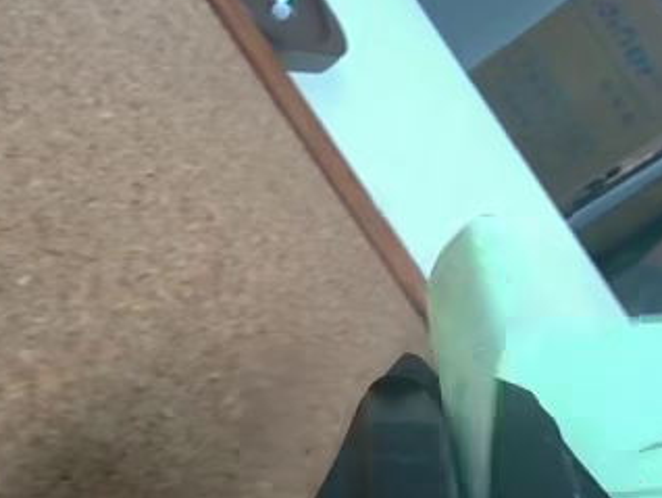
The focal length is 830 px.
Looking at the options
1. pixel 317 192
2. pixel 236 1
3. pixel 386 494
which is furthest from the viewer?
pixel 236 1

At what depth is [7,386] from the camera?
0.13 m

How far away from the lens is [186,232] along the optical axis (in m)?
0.19

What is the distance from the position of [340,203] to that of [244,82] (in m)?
0.05

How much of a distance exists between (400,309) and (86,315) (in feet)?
0.42

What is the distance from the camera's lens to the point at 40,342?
0.444 ft

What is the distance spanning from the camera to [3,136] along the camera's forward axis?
0.514 ft

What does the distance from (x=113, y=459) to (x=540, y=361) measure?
0.231ft

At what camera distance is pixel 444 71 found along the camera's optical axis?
1.934ft

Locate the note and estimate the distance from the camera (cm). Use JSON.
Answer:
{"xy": [644, 484], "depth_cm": 10.6}

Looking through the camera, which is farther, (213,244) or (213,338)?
(213,244)

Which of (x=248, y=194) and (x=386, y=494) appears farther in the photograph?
(x=248, y=194)

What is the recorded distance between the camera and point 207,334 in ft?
0.56

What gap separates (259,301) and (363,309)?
0.05 m

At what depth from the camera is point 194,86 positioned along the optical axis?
231mm

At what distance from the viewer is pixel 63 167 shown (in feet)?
0.54

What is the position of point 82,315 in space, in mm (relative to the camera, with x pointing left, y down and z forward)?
(44, 12, 146)

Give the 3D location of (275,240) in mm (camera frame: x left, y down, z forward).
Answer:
(14, -2, 218)
